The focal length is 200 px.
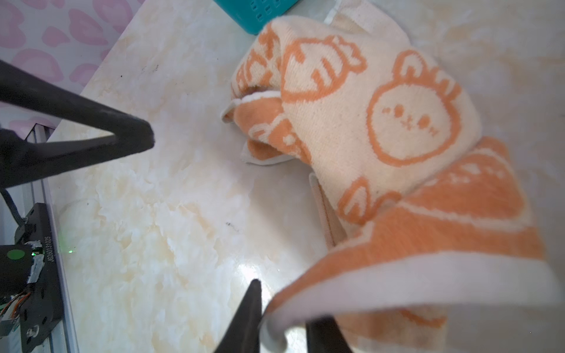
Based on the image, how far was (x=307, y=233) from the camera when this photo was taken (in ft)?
0.517

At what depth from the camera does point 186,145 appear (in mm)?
235

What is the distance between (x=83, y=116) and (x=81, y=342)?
0.295 meters

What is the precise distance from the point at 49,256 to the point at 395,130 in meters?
0.452

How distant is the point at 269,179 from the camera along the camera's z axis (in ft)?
0.596

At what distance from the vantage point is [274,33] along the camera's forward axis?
0.390 feet

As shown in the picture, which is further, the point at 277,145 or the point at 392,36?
the point at 392,36

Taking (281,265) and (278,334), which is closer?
(278,334)

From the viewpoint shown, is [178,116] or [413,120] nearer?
[413,120]

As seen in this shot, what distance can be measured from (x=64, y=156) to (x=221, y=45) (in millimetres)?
217

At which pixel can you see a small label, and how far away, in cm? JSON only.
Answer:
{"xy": [48, 247], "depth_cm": 29.1}

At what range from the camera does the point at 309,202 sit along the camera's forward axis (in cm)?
16.2

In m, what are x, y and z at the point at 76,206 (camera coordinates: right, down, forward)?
(-0.310, 0.043, 0.299)

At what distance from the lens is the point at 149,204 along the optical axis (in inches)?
9.35

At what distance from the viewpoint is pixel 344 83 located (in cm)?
10.8

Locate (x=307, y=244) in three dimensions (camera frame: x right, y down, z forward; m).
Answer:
(0.021, 0.050, 0.156)

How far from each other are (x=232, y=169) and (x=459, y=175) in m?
0.171

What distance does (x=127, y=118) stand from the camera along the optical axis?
0.090 m
